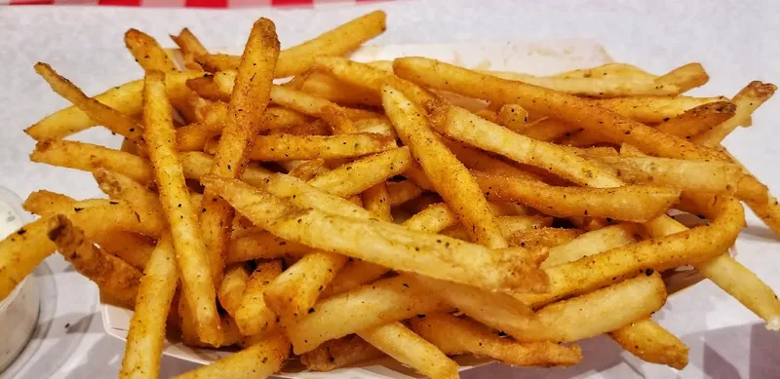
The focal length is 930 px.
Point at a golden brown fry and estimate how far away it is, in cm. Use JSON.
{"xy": [180, 211], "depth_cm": 24.8}
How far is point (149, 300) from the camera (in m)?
0.242
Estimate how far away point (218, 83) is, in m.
0.284
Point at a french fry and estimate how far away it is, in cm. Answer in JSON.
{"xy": [386, 246], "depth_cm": 22.5}
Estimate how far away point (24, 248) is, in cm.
23.2
